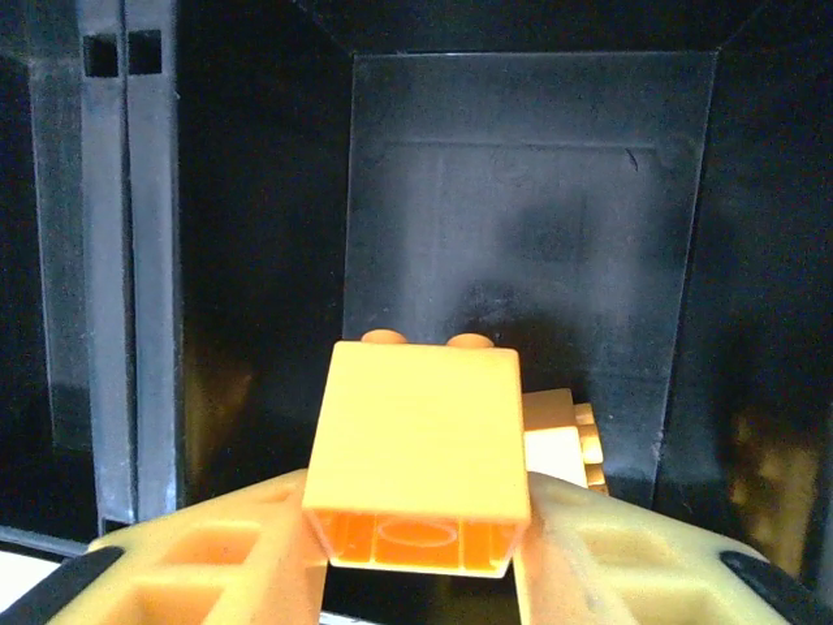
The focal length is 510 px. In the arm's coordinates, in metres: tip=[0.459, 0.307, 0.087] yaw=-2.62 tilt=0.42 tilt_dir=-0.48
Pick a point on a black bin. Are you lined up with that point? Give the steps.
Black bin: pixel (521, 195)
Spot straight below the gripper: (421, 495)
Offset right in the image ≈ 0.013 m
Offset up in the image ≈ 0.061 m
Image right, in the arm's axes = (cos(yaw), sin(yaw)) = (cos(-2.62), sin(-2.62)) = (-0.867, -0.498)
Image up, in the arm's axes = (-sin(yaw), cos(yaw)) = (0.498, -0.867)
Move = offset right × image right + offset up × image up = 0.013 × (-0.867, -0.498) + 0.061 × (0.498, -0.867) = (0.019, -0.059) m
New position = tip + move = (0.459, 0.307) + (0.019, -0.059) = (0.478, 0.248) m
Distance to move = √(0.019² + (-0.059)²) = 0.062 m
Lined up (within 0.02 m)? 0.062 ≥ 0.02, so no
